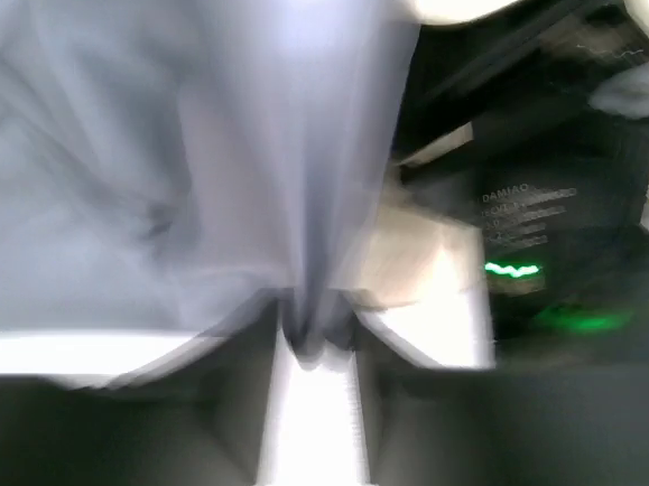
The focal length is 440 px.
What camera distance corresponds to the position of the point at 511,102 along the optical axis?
0.134 meters

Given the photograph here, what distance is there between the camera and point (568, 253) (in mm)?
141

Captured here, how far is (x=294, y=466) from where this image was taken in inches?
13.67

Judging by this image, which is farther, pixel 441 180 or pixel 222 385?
pixel 441 180

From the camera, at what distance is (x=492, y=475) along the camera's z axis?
1.13 inches

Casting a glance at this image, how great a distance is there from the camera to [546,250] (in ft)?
0.469

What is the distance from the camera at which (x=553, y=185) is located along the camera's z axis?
0.137 metres

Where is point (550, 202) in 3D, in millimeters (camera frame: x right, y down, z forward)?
(72, -13, 138)

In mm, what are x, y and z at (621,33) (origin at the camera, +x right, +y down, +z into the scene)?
(82, -58, 120)

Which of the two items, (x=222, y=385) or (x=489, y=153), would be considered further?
(x=489, y=153)

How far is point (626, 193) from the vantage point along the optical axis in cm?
13.9

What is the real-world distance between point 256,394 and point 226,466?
17 mm

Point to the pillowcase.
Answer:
(247, 176)

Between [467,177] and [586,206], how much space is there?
3.8cm

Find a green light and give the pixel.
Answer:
(527, 271)

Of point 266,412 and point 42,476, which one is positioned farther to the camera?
point 266,412

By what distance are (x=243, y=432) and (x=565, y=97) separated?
12.5 centimetres

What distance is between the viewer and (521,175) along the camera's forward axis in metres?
0.138

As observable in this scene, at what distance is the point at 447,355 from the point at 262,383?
1.004 feet
